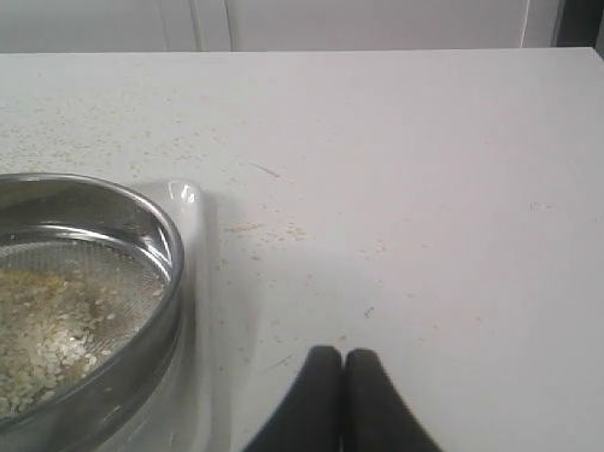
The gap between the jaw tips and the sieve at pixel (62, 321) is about 28.4 cm.
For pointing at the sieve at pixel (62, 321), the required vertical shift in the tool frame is down.
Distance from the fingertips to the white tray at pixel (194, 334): 24.1 cm.
